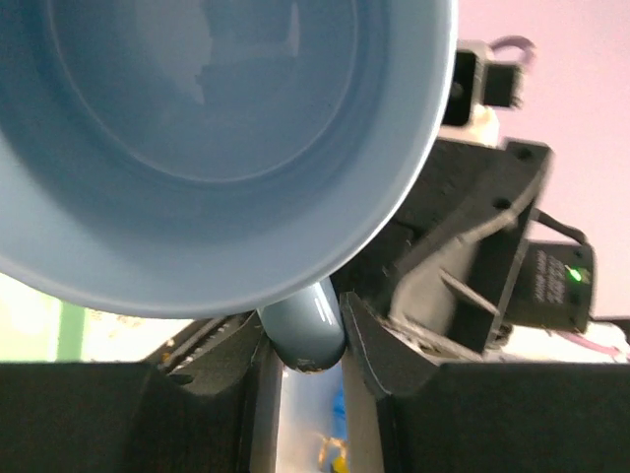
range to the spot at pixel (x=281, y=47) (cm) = 11.4
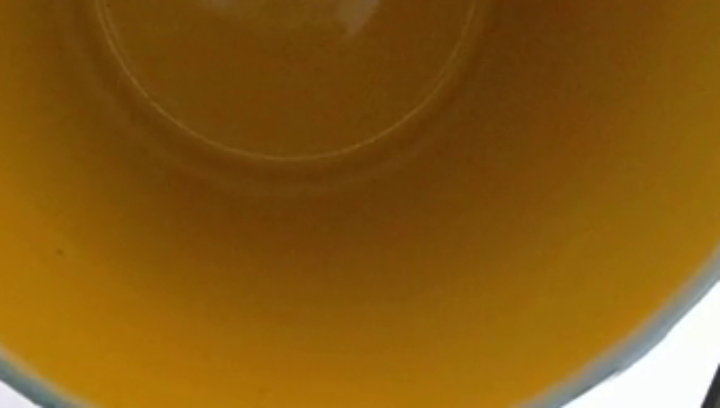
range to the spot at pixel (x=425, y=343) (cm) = 10.3
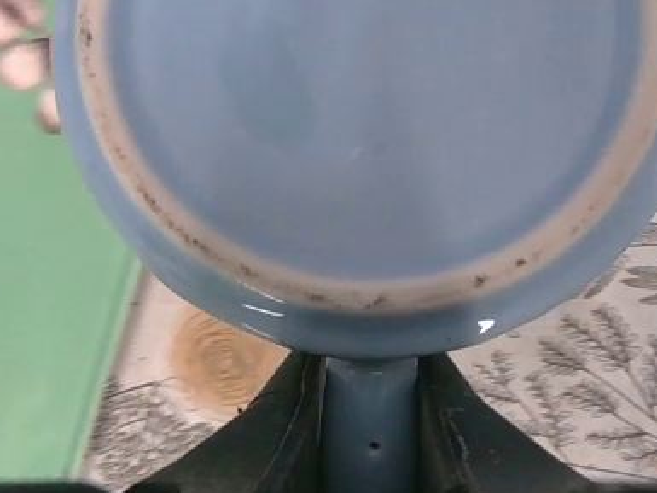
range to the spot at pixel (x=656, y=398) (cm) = 21.9
